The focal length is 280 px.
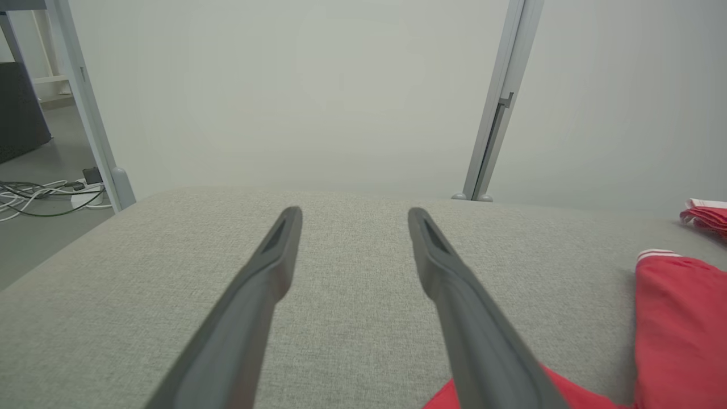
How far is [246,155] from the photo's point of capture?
0.722 metres

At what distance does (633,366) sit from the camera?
0.197m

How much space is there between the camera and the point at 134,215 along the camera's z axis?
14.47 inches

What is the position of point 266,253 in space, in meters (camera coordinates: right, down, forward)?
(-0.029, 0.016, 0.082)

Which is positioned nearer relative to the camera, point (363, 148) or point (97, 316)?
point (97, 316)

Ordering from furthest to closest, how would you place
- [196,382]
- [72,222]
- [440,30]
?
[72,222], [440,30], [196,382]

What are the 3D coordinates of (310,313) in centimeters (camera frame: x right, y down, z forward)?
(-4.4, 9.5, 22.9)

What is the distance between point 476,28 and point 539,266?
502 mm

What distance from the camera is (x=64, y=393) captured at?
0.167 m

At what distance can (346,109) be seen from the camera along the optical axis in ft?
2.141

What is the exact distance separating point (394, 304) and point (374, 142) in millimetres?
500

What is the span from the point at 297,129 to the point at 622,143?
2.582 ft

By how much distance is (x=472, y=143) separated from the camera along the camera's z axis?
0.672 meters

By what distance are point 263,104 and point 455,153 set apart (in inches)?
18.84

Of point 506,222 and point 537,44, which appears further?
point 537,44

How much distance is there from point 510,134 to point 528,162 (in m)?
0.090

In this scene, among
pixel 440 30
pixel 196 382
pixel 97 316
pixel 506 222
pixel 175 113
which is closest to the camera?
pixel 196 382

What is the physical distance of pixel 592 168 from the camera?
682mm

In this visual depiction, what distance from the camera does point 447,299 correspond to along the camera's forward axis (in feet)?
0.234

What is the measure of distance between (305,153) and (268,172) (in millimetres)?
119

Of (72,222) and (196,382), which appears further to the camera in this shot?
(72,222)

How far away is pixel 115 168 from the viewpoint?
76.9 cm

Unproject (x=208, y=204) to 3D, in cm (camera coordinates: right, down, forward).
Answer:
(-22.1, 0.9, 39.4)
